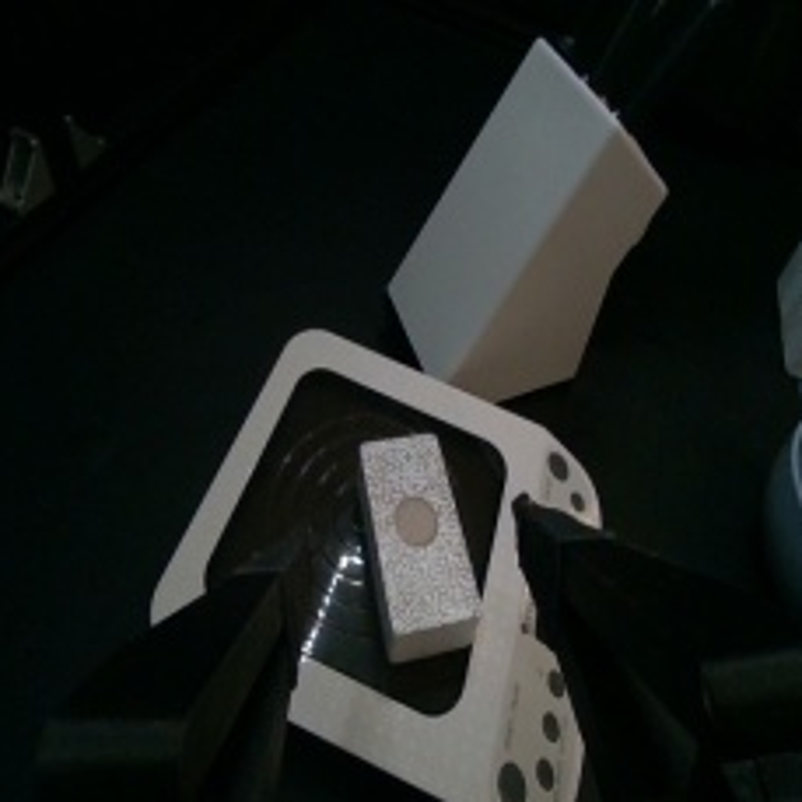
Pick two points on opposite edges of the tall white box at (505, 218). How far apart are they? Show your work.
Actual size ≈ 9.4 cm
Opposite edges: (448, 184), (607, 279)
Size in the image = √((607 − 448)² + (279 − 184)²) = 185 px
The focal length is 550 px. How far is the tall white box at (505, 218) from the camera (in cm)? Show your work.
Depth = focal length × actual size / size in the image = 550 × 9.4 / 185 = 27.9 cm
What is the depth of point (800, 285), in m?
0.385
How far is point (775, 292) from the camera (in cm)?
42.2
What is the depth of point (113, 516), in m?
0.267
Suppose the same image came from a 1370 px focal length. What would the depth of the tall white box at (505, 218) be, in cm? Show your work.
Depth = focal length × actual size / size in the image = 1370 × 9.4 / 185 = 69.6 cm
